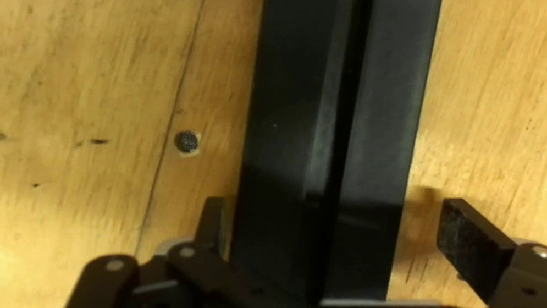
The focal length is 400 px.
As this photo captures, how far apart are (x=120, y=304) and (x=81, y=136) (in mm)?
85

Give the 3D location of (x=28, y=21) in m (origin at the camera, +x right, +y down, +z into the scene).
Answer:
(-0.091, -0.049, 0.147)

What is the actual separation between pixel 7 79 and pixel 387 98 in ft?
0.479

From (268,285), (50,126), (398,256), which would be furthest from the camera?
(398,256)

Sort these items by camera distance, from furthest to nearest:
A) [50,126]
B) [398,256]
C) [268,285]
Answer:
[398,256] → [50,126] → [268,285]

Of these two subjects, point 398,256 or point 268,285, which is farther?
point 398,256

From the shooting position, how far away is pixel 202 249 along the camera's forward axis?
0.115m

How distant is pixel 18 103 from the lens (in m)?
0.151

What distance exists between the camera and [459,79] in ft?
0.558

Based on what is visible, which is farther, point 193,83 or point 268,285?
point 193,83

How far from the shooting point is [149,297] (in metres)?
0.108

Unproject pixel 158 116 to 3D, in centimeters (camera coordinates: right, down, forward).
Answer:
(-4.5, -1.5, 15.8)

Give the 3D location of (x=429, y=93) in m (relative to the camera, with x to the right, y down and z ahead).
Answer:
(0.064, -0.025, 0.169)

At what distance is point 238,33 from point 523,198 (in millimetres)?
142

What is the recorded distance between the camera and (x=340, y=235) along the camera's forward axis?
0.544 ft

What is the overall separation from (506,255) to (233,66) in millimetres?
113

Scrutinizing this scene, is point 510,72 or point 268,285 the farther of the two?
point 510,72

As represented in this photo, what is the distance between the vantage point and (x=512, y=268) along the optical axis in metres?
0.104

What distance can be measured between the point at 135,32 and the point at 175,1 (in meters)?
0.019

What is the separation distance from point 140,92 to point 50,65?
0.113 ft

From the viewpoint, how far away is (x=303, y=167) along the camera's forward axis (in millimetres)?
162

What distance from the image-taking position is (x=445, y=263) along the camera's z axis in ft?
0.596

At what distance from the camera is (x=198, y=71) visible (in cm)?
15.7
